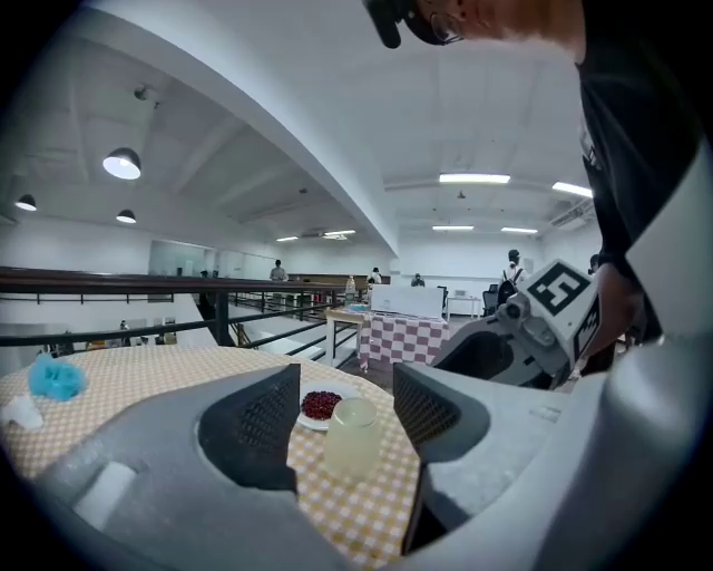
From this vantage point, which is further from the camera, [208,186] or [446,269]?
[446,269]

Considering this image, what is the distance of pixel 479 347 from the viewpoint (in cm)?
17.1

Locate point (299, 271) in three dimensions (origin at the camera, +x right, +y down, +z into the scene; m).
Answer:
(-2.262, -0.486, 7.002)

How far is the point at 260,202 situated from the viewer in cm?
475.5

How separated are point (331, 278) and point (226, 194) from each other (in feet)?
15.297

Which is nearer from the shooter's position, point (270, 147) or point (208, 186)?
point (270, 147)

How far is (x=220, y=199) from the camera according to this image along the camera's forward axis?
4.256 metres

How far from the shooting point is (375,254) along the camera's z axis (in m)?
6.389

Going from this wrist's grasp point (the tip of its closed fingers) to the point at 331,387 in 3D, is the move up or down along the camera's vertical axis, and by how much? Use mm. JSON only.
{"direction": "down", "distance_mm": 190}

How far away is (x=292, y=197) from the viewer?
4.608 metres

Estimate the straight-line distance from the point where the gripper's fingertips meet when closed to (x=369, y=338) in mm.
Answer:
1268

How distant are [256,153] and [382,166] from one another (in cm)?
269.2

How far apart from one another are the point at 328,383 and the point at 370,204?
3115mm

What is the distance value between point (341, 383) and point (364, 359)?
1.011 m

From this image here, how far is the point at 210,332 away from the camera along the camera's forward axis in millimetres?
2907

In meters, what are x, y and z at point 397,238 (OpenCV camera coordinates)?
(1.610, -1.609, 5.825)

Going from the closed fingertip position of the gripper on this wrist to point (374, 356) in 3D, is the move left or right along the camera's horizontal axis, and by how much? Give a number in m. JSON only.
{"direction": "right", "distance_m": 0.175}

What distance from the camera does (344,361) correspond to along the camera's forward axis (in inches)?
77.08

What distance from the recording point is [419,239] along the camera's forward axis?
6007 mm

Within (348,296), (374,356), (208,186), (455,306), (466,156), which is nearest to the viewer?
(374,356)

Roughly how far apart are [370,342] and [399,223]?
217.74 inches

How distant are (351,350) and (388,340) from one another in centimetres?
116.0

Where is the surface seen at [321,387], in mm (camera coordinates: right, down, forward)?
(-71, 242, 350)

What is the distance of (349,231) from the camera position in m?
6.002

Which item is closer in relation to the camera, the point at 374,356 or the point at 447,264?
the point at 374,356

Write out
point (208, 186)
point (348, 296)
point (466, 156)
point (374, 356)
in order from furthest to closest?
point (208, 186) > point (466, 156) > point (348, 296) > point (374, 356)

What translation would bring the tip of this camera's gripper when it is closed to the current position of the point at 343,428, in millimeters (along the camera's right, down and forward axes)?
(-18, 116, 50)
